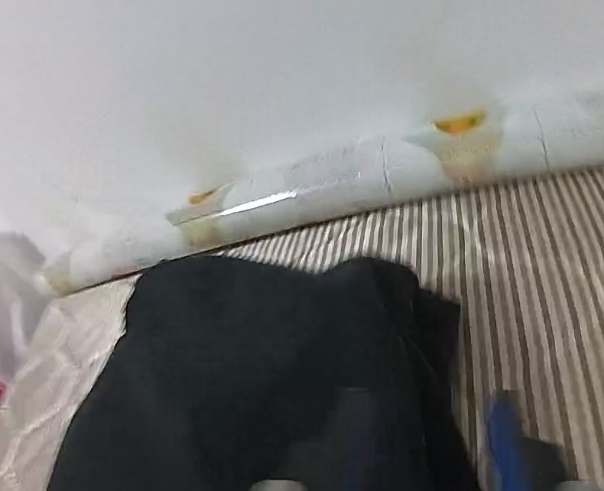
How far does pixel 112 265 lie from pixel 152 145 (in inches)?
5.58

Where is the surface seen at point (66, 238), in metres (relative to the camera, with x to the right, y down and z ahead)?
(-0.320, -0.016, 0.579)

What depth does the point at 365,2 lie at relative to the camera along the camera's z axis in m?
0.344

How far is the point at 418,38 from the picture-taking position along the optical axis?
0.353m

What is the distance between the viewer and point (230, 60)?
1.305 ft

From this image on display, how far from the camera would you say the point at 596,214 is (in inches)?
10.65

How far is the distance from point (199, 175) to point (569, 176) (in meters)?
0.347

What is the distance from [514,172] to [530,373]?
0.175 m

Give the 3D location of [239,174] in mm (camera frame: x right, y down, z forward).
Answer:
(-64, -70, 464)

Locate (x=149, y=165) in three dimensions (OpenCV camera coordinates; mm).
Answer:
(-166, -85, 483)

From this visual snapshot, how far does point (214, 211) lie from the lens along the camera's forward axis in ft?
1.427

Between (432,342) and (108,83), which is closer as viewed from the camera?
(432,342)

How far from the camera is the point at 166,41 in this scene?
1.299 ft

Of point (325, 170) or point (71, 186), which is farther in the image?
point (71, 186)

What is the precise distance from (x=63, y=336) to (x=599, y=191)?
54.3 cm

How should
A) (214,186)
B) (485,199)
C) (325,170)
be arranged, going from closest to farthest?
(485,199), (325,170), (214,186)

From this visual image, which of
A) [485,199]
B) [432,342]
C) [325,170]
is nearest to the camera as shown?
[432,342]

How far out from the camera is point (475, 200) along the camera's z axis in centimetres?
33.5

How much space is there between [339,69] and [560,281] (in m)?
0.252

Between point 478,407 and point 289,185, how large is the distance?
0.252 meters

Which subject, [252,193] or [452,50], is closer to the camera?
[452,50]

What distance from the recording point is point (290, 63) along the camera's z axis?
0.389 m

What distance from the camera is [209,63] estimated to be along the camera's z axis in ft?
1.322
